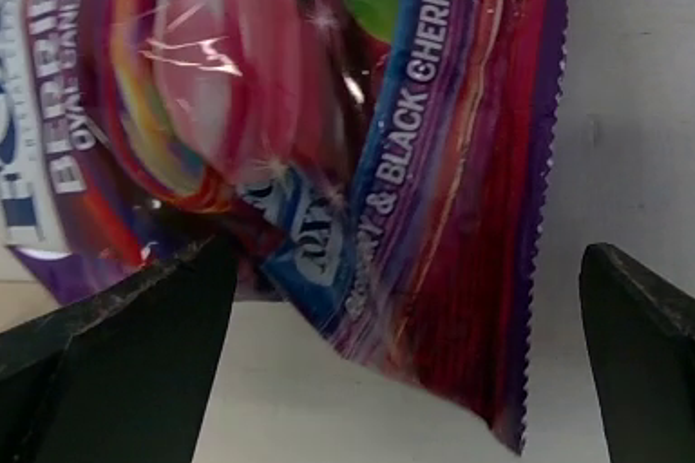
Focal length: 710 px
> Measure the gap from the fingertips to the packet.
roughly 58 mm
